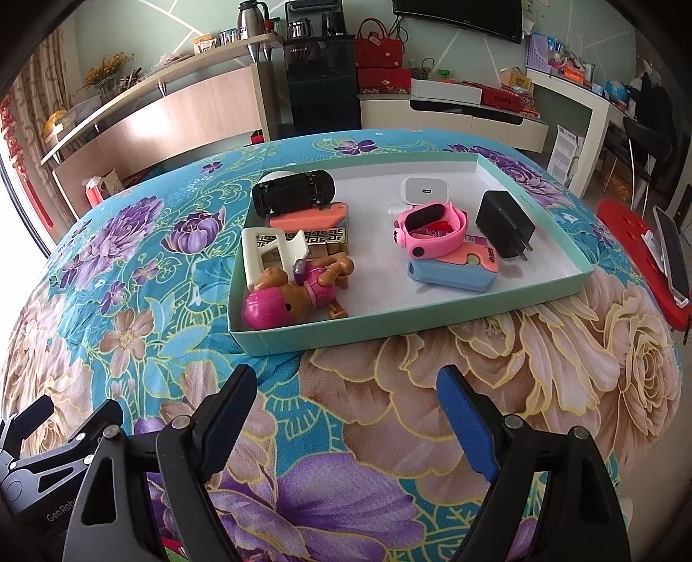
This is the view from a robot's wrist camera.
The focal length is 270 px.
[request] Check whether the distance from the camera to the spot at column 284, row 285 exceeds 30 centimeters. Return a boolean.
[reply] False
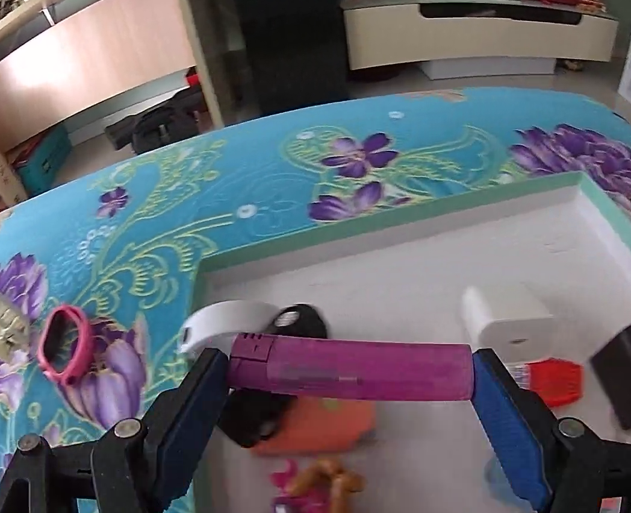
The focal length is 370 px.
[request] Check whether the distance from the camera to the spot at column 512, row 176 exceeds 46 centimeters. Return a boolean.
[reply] False
